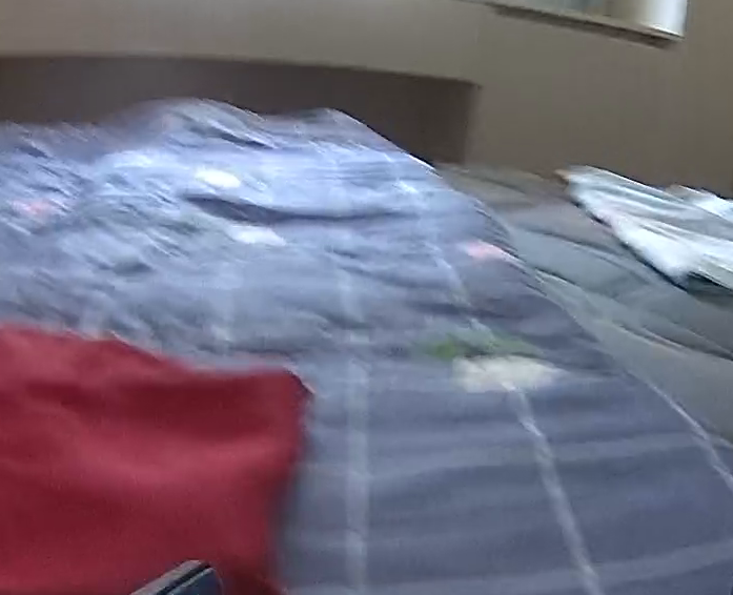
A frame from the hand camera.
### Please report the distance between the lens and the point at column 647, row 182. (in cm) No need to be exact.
around 184 centimetres

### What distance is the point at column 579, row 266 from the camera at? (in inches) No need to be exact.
around 29 inches

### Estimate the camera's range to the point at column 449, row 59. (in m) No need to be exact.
around 1.71 metres

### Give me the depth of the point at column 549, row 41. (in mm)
around 1714 millimetres

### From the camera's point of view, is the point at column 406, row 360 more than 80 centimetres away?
no

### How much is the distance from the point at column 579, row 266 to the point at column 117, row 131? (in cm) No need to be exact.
around 74 centimetres

